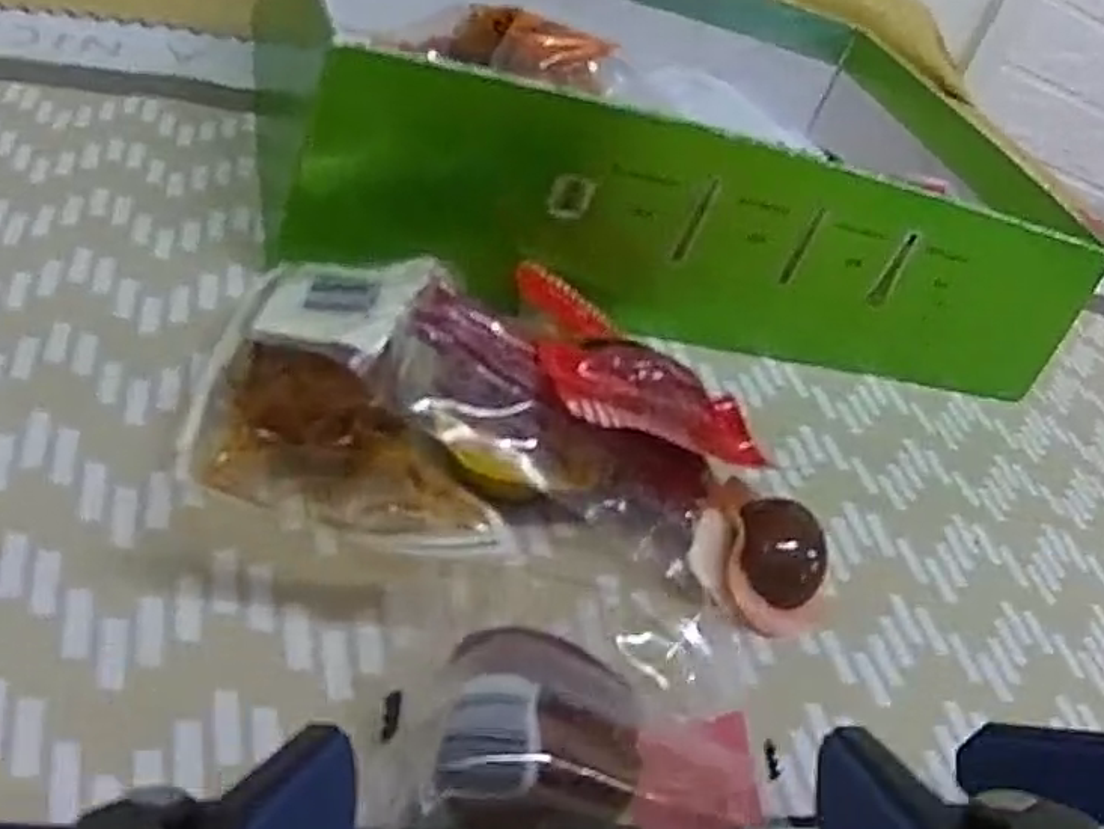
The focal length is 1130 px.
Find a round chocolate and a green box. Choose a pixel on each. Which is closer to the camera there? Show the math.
Round chocolate: at (779, 556), depth ≈ 25.4 cm
Green box: at (955, 272), depth ≈ 34.9 cm
Comparison: 25.4 < 34.9
Closer: round chocolate
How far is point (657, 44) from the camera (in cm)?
48.4
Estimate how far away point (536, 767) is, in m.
0.162
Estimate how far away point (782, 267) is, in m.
0.329
